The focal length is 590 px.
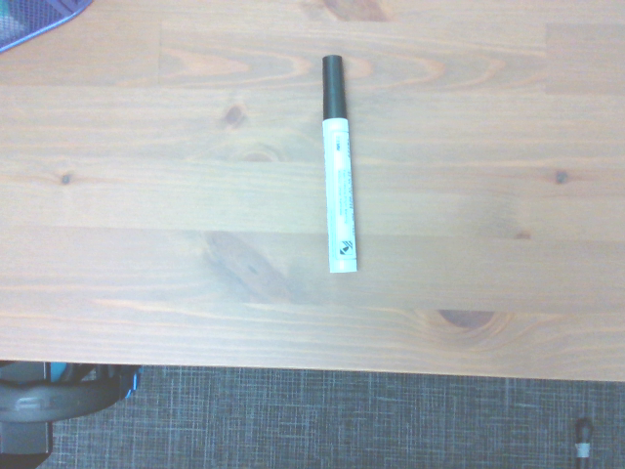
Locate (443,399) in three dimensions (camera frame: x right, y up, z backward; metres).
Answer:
(0.239, -0.297, -1.083)

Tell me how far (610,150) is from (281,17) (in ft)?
0.734

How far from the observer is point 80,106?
381mm

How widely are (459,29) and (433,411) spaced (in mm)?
845

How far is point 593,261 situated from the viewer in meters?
0.371

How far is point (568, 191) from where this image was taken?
373 mm

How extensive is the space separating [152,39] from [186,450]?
0.889 m

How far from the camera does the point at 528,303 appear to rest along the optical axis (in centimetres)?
37.1

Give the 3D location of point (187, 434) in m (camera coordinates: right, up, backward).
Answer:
(-0.228, -0.364, -1.094)

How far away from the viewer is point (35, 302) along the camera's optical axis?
1.239 ft

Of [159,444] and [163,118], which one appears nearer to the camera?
[163,118]

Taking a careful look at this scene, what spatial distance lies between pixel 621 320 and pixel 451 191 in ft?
0.431

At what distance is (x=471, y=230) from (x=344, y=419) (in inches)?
31.15

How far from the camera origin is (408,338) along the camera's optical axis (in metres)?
0.372

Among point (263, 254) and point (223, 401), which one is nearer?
point (263, 254)

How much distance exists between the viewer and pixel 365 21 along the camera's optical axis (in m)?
0.379

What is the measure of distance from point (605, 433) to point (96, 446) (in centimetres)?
92.4

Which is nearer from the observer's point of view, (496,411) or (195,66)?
(195,66)

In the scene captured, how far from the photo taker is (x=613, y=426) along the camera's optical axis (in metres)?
1.071

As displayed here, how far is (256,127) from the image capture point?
1.240ft

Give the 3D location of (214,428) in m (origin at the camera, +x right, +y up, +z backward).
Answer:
(-0.180, -0.354, -1.093)
